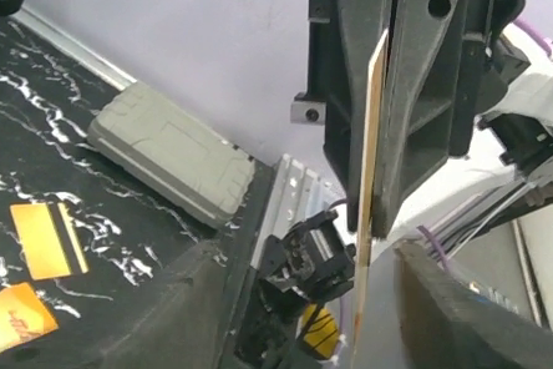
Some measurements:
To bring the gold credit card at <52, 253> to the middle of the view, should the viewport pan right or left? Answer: left
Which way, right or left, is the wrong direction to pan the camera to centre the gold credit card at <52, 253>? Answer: right
